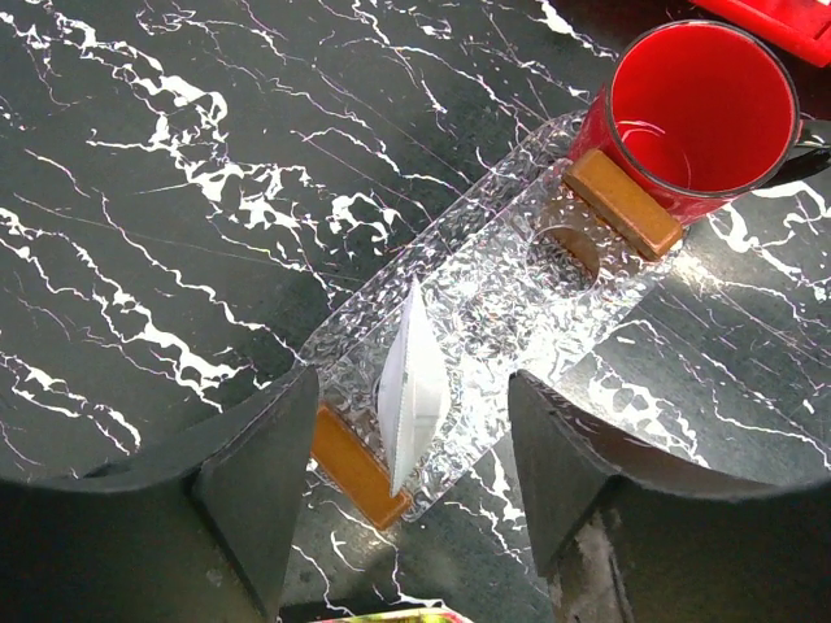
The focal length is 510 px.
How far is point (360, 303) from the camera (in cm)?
30.5
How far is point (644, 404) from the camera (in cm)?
29.8
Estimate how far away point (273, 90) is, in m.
0.328
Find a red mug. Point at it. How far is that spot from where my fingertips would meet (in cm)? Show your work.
Where the fingertips would meet: pixel (410, 382), depth ≈ 14.9 cm
Red mug: pixel (696, 116), depth ≈ 27.9 cm
Ahead = object depth − fingertip depth = 27.9 − 14.9 = 13.0 cm
Right of the fingertips ≈ 15.8 cm
Down from the fingertips ≈ -13.1 cm
Distance = √(ahead² + right² + down²) = √(13.0² + 15.8² + (-13.1)²) = 24.3 cm
